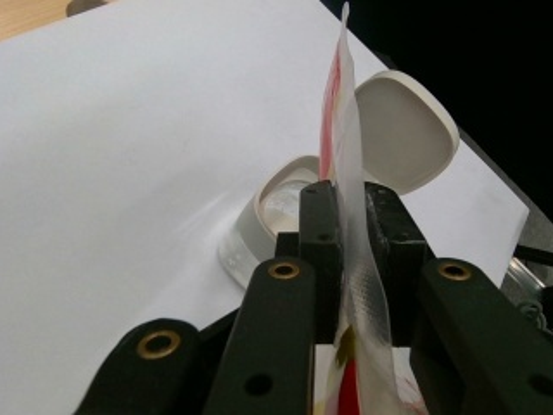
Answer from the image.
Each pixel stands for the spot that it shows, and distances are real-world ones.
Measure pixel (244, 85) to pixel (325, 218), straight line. 33.0cm or so.
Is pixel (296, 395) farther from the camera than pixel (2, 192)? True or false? false
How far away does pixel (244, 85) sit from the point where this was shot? Pixel (244, 85) sits about 39.4cm away.
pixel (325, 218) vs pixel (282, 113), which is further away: I'd go with pixel (282, 113).
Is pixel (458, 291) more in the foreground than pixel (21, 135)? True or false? true
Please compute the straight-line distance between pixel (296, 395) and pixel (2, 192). Roughly 30.4cm.
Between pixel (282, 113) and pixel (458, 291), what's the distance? They're about 35.1cm apart.
